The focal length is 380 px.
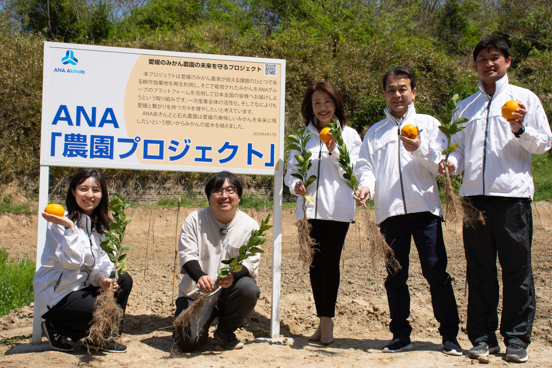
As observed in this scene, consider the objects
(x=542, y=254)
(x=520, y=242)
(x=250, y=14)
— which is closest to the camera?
(x=520, y=242)

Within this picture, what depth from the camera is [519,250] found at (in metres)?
2.11

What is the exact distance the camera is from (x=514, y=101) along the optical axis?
203 cm

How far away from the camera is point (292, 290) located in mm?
4023

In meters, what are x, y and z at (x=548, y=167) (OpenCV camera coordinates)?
(6.36, -0.39, 8.95)

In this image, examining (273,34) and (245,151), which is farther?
(273,34)

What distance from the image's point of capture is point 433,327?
121 inches

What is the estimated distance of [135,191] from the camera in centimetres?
823

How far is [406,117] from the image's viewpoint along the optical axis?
2426 millimetres

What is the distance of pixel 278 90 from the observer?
2.84 metres

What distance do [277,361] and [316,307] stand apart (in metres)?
0.50

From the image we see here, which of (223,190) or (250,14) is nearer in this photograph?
(223,190)

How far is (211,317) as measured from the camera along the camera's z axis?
242 centimetres

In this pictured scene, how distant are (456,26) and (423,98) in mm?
11154

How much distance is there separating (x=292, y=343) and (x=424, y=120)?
1744 mm

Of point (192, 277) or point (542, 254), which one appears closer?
point (192, 277)

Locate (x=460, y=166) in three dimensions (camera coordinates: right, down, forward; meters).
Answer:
(1.14, -0.11, 2.38)

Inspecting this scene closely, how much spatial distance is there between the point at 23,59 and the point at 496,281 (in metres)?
10.7

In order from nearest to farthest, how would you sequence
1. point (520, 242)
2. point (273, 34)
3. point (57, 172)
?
point (520, 242)
point (57, 172)
point (273, 34)

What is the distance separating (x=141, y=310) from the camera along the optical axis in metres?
3.31

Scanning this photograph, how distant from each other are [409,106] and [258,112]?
1038mm

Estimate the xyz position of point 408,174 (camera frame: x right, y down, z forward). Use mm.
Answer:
(801, -60, 2326)

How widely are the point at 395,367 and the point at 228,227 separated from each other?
50.0 inches
